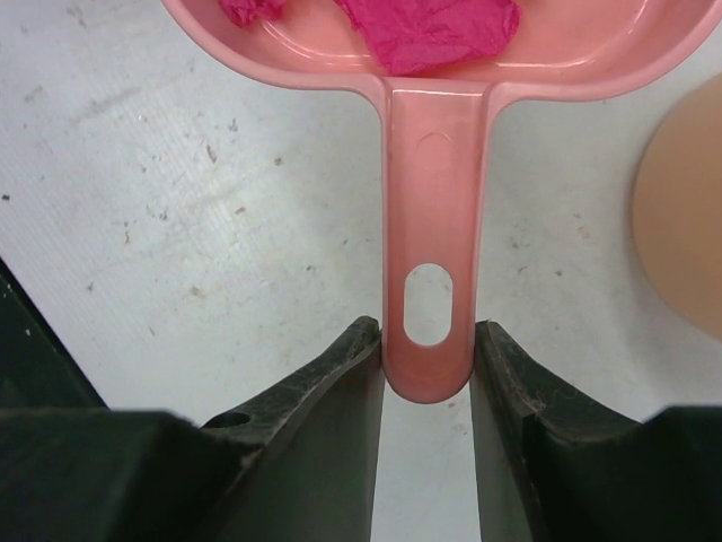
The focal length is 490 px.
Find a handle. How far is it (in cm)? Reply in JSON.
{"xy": [434, 117], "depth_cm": 11.5}
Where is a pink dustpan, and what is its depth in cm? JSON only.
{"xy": [593, 47], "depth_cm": 13.0}
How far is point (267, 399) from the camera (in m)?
0.085
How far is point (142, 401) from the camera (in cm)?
35.0
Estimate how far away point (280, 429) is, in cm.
6.5
